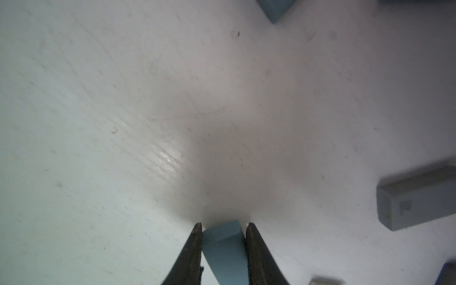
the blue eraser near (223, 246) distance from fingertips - 0.008 meters.
